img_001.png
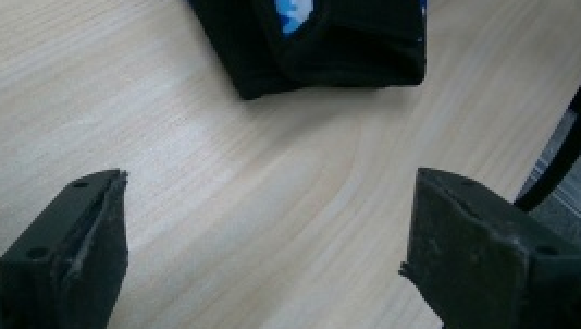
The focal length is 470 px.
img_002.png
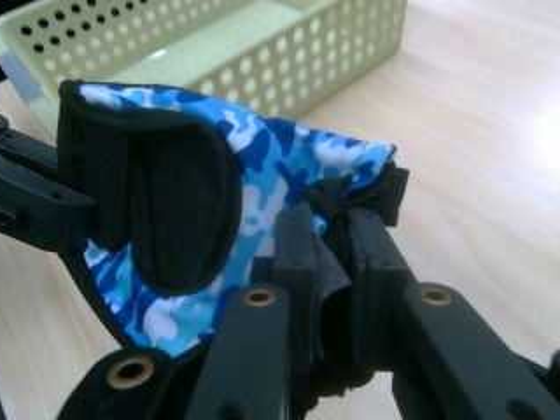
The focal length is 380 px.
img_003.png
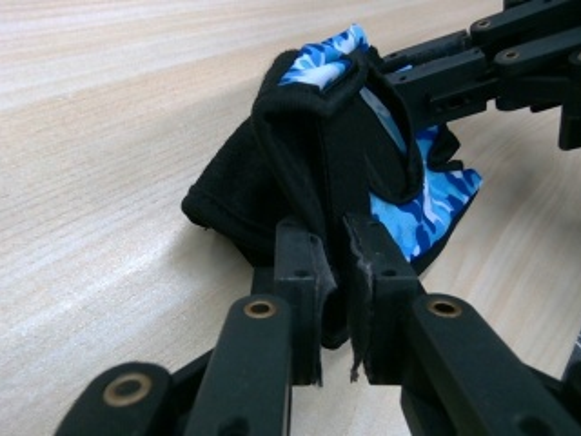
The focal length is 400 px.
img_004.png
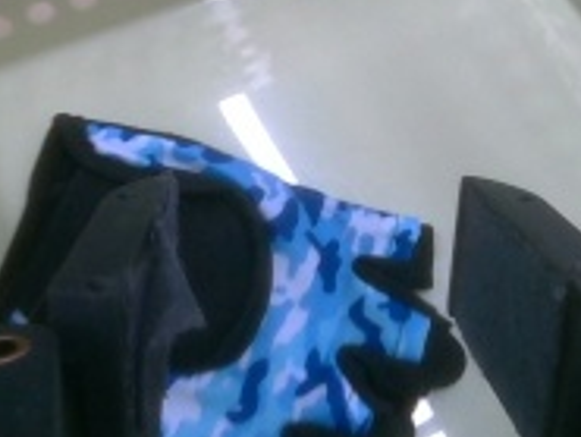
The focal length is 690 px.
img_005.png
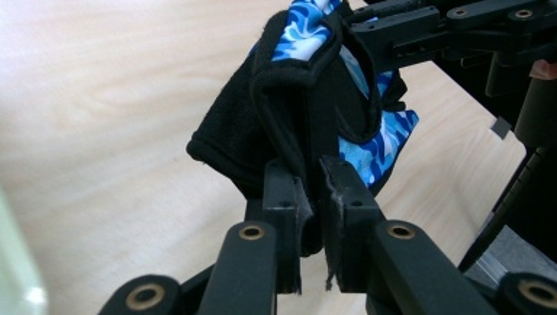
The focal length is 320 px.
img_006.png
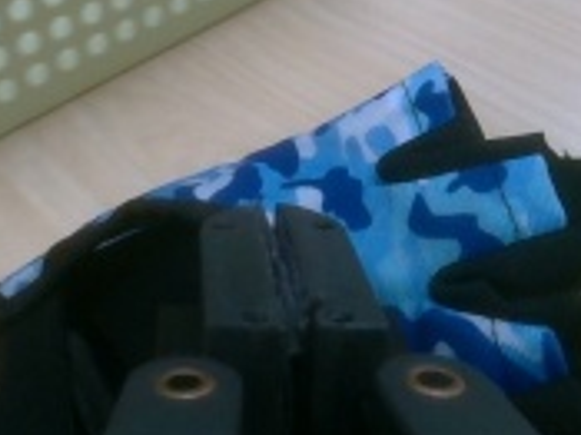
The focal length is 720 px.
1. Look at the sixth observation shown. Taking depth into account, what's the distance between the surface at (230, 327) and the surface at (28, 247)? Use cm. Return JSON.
{"value_cm": 20.3}
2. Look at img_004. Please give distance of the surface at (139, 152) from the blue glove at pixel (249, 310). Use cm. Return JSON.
{"value_cm": 5.3}
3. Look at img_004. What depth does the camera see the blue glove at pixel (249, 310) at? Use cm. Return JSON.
{"value_cm": 18.3}
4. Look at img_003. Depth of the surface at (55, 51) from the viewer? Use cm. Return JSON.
{"value_cm": 14.0}
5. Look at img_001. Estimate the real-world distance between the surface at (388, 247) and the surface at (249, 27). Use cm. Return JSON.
{"value_cm": 8.6}
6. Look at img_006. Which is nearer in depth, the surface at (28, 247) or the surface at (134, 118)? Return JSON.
{"value": "surface at (28, 247)"}
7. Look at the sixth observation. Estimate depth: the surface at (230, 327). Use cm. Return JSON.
{"value_cm": 7.3}
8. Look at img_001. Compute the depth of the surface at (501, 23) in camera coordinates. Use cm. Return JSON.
{"value_cm": 24.8}
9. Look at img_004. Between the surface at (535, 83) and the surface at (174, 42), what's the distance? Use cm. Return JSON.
{"value_cm": 13.0}
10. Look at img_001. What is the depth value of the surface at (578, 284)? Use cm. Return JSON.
{"value_cm": 6.9}
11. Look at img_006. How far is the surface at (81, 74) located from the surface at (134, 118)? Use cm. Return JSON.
{"value_cm": 3.0}
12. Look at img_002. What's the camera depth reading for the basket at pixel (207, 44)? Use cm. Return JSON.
{"value_cm": 39.6}
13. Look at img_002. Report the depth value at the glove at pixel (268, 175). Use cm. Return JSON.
{"value_cm": 9.4}
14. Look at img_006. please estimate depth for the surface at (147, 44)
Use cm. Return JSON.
{"value_cm": 32.2}
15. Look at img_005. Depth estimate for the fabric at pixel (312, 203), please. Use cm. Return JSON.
{"value_cm": 9.3}
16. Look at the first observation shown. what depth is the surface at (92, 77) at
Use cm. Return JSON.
{"value_cm": 14.0}
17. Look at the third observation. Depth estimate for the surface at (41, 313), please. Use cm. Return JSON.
{"value_cm": 10.0}
